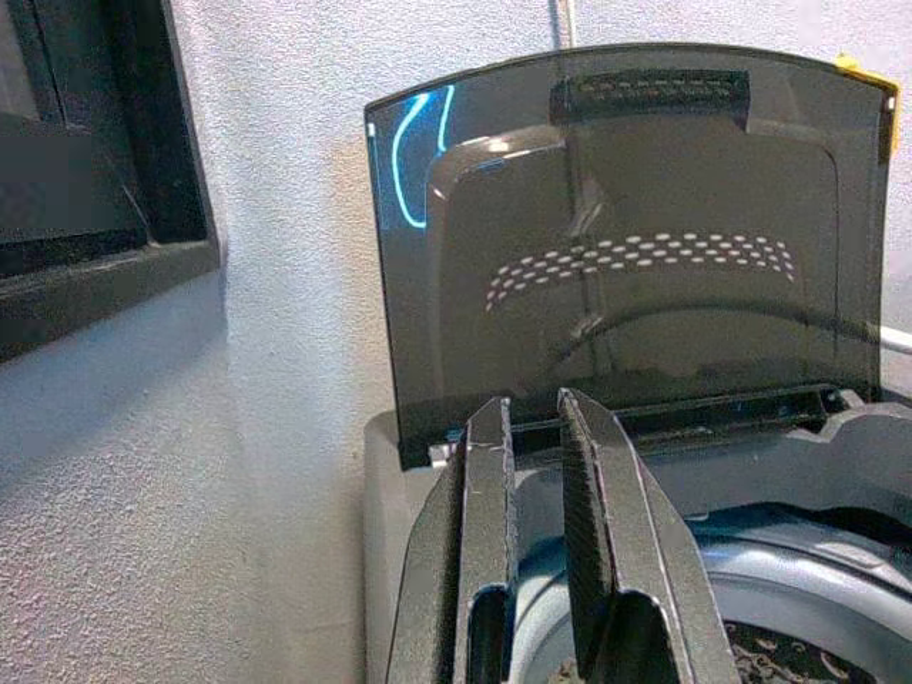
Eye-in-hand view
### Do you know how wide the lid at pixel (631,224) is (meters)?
Something like 0.296 meters.

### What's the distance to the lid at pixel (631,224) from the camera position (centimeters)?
Its depth is about 47.7 centimeters.

